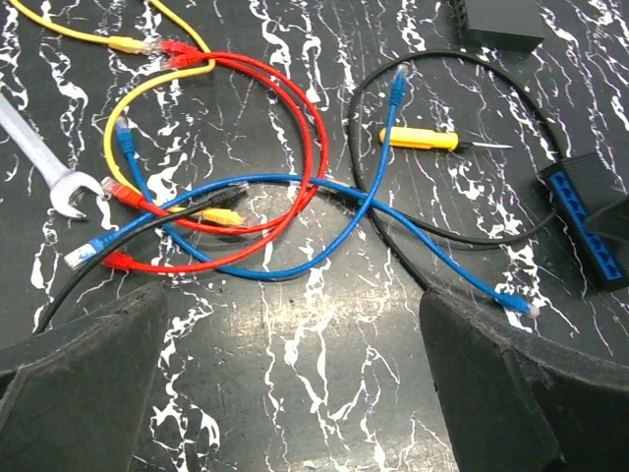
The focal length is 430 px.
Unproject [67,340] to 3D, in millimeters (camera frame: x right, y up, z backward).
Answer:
(-53, -23, -89)

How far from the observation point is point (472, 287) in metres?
0.42

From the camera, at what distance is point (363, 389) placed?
36.7 cm

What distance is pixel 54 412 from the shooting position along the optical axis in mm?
79

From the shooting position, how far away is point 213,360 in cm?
35.3

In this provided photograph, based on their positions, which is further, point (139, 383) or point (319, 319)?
point (319, 319)

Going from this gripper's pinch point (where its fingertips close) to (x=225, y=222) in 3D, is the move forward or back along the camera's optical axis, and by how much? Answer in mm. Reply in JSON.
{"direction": "forward", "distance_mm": 225}

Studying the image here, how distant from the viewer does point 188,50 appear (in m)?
0.45

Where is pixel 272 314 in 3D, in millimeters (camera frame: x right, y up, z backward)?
(-37, -69, -375)

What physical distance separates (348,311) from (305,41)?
1.020ft

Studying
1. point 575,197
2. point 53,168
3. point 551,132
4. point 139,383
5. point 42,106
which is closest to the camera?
point 139,383

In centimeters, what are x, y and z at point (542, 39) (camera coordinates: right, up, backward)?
(27.8, 24.0, -52.8)

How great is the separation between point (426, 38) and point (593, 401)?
21.25 inches

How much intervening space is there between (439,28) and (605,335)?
39.7cm

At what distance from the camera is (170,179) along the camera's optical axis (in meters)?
0.40

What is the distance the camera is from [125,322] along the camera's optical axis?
110 mm

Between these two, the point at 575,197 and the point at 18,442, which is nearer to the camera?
the point at 18,442

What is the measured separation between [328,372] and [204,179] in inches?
8.36

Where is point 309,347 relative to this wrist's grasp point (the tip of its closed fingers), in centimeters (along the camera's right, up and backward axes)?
(0.3, -7.8, -22.2)

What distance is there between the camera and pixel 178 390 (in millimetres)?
340

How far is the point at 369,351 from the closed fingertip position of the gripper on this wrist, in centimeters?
25.1

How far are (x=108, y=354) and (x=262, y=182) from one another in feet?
1.07

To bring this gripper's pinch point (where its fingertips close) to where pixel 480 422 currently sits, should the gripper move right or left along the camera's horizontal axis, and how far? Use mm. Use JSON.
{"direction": "right", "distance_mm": 47}

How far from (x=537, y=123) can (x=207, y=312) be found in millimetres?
431

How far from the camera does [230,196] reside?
38.7 cm

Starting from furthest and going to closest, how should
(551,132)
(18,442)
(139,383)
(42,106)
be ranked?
(551,132) > (42,106) > (139,383) > (18,442)

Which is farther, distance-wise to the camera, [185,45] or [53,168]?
[185,45]
